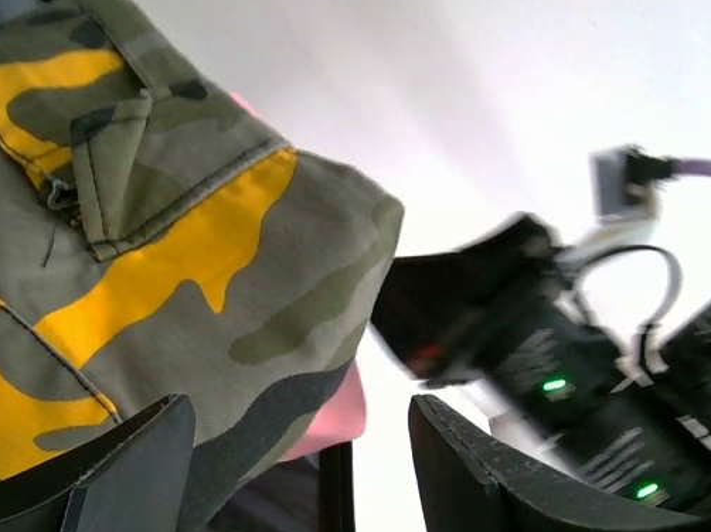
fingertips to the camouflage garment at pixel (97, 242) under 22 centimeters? Yes.
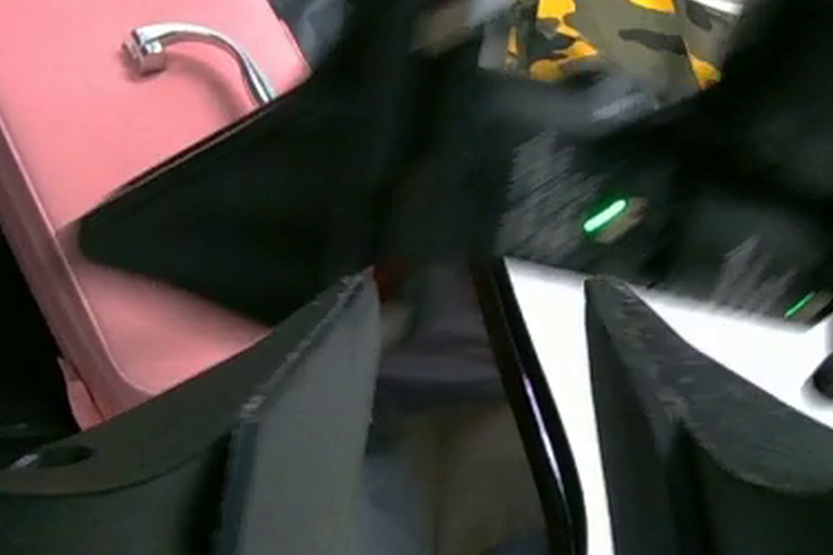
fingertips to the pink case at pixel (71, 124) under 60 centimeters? Yes.
